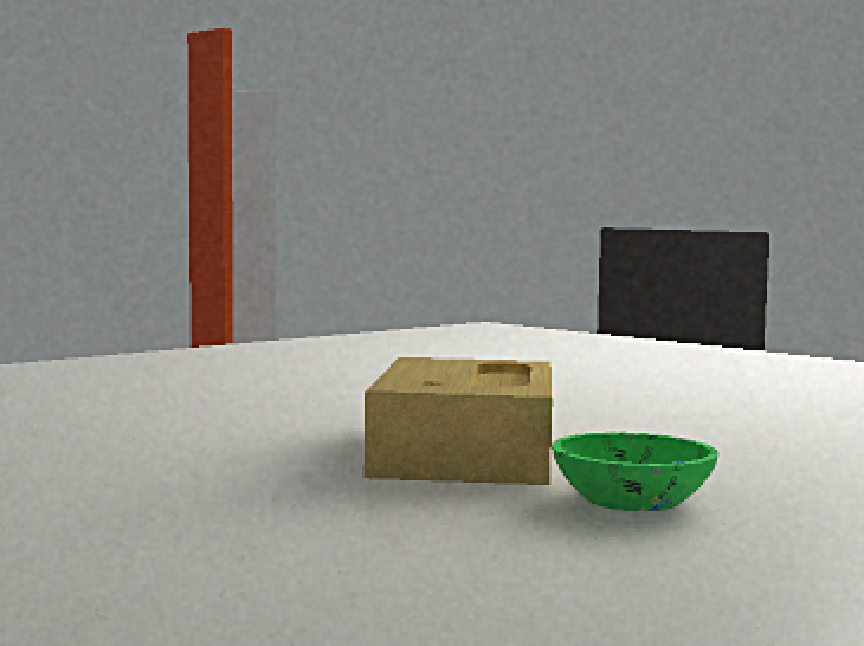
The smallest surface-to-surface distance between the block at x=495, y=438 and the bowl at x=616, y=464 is 0.8 cm.
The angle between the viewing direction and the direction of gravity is 84°.
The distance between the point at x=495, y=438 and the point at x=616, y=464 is 9.2 cm.
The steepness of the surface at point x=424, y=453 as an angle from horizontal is 90°.
